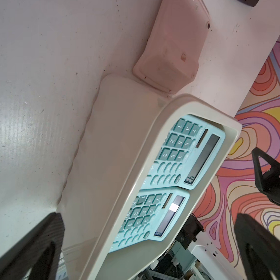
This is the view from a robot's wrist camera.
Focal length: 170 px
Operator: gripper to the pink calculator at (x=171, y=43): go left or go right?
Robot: Going by the photo, right.
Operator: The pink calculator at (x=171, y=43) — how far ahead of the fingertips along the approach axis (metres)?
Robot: Approx. 0.206 metres.
